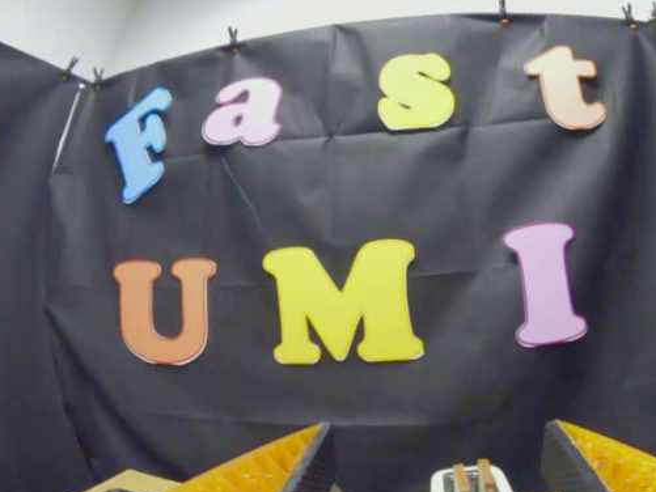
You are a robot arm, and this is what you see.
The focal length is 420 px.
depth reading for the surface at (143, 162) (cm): 119.5
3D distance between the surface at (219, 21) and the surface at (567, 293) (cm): 158.9
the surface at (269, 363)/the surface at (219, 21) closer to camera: surface at (269, 363)
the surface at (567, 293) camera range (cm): 78.0
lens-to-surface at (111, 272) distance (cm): 111.5
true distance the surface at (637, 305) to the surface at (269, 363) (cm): 84.2
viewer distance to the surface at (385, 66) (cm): 109.2
